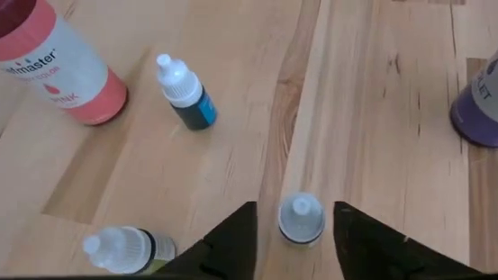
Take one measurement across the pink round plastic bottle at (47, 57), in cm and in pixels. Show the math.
True size ≈ 3.2 cm
Edges: (32, 83), (69, 23)
Size in the image = √((69 − 32)² + (83 − 23)²) = 70 px
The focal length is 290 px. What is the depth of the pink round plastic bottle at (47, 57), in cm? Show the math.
Depth = focal length × true size ÷ size in the image = 290 × 3.2 ÷ 70 = 13.3 cm
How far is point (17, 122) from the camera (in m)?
0.178
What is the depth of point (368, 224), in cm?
8.4
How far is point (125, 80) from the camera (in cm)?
18.2
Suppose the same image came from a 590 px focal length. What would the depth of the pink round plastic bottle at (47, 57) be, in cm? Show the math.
Depth = focal length × true size ÷ size in the image = 590 × 3.2 ÷ 70 = 27.0 cm
